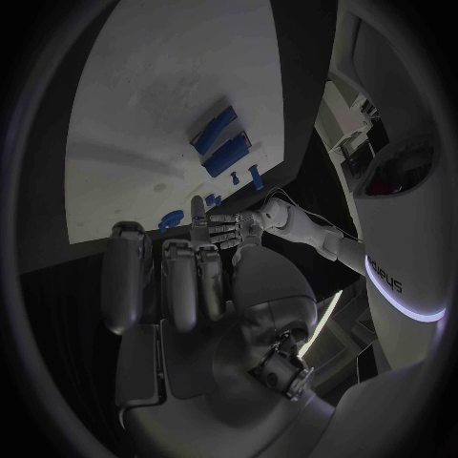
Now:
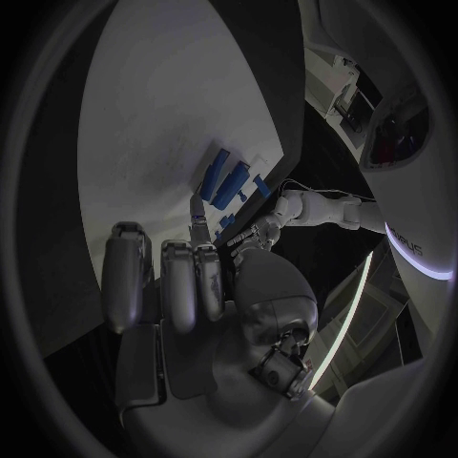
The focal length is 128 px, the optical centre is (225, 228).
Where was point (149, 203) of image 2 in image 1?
[141, 130]
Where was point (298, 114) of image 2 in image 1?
[307, 125]
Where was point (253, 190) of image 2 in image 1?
[246, 181]
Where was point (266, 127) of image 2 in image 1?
[276, 117]
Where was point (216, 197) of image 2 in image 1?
[210, 159]
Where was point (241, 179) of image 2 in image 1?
[240, 153]
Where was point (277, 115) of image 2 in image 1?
[288, 112]
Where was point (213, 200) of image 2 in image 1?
[206, 161]
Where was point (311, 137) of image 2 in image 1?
[311, 164]
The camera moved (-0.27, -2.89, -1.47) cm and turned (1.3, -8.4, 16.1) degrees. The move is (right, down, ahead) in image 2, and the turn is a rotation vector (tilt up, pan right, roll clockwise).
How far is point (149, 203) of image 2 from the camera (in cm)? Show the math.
Same point in image 1: (141, 130)
Lens distortion: too large to triangulate
Depth by eye: about 12.3 cm
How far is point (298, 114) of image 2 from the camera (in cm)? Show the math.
Same point in image 1: (307, 125)
Lens distortion: too large to triangulate
Depth by eye: about 20.7 cm
